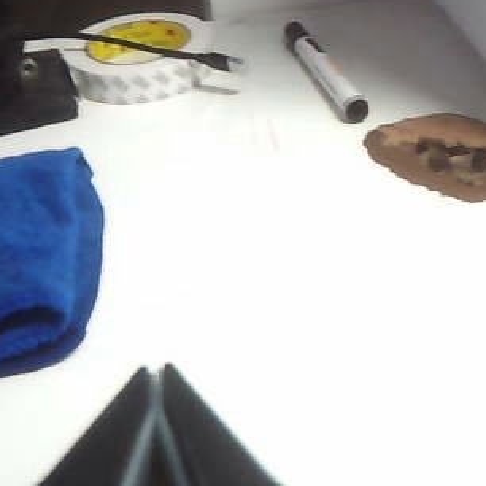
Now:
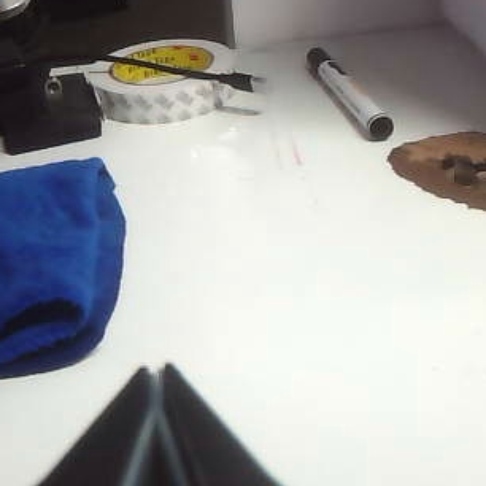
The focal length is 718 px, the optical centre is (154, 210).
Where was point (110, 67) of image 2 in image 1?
[85, 44]
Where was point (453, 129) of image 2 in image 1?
[427, 110]
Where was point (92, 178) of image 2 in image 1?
[70, 170]
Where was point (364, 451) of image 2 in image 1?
[339, 450]
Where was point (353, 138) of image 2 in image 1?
[329, 121]
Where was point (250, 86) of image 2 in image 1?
[227, 66]
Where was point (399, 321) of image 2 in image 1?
[373, 315]
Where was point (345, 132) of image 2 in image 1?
[322, 114]
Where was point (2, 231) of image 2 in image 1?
out of view
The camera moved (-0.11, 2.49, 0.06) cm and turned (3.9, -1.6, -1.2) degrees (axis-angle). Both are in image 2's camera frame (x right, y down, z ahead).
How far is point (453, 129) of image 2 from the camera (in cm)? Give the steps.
Match in image 1: (427, 110)
Lens distortion: small
Corrected for the turn = (427, 110) rotated by (-3.9, 1.6, 1.2) degrees = (450, 165)
Disparity in y = 165 − 129 = 36 px
Pixels from centre = 165 − 210 = -45 px
Depth = (focal length × move down − pixels from centre × move ahead) ÷ disparity = (718 × 2.49 − (-45) × 0.06) ÷ 36 = (1787.82 − (-2.7)) ÷ 36 = 1790.52 ÷ 36 = 49.7 cm
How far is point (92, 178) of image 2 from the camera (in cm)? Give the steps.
Match in image 1: (70, 170)
Lens distortion: small
Corrected for the turn = (70, 170) rotated by (-3.9, 1.6, 1.2) degrees = (91, 217)
Disparity in y = 217 − 178 = 39 px
Pixels from centre = 217 − 210 = 7 px
Depth = (focal length × move down − pixels from centre × move ahead) ÷ disparity = (718 × 2.49 − 7 × 0.06) ÷ 39 = (1787.82 − 0.42) ÷ 39 = 1787.4 ÷ 39 = 45.8 cm
